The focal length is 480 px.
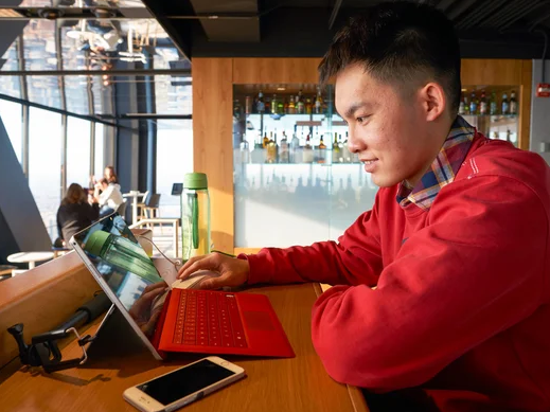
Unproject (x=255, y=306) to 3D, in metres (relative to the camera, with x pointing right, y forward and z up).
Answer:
(-0.05, 1.15, -0.24)

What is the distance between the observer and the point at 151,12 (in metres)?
3.05

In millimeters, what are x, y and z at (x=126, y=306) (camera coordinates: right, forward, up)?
(-263, 858, -179)

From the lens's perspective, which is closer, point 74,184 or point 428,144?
point 428,144

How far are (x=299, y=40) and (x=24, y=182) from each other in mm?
5324

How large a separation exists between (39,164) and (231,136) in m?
6.10

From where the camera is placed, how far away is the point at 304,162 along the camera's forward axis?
471 centimetres

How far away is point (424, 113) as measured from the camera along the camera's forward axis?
3.25 ft

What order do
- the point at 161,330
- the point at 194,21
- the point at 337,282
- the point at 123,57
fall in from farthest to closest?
the point at 123,57
the point at 194,21
the point at 337,282
the point at 161,330

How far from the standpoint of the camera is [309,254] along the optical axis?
145cm

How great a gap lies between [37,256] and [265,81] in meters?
3.22

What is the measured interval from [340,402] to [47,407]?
43 cm

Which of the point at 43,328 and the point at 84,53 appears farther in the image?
the point at 84,53

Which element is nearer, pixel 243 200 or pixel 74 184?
pixel 243 200

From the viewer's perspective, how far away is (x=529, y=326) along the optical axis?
2.75 feet

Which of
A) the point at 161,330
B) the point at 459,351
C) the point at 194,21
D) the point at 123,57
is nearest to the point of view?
the point at 459,351

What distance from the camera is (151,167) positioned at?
15224 mm

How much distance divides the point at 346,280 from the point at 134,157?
14.3 meters

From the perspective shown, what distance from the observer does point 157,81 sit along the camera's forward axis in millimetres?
7583

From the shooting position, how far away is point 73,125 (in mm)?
11050

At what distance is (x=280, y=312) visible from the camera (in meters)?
1.15

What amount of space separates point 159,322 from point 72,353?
0.17 meters

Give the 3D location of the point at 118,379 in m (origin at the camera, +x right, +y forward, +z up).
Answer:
(-0.26, 0.80, -0.29)
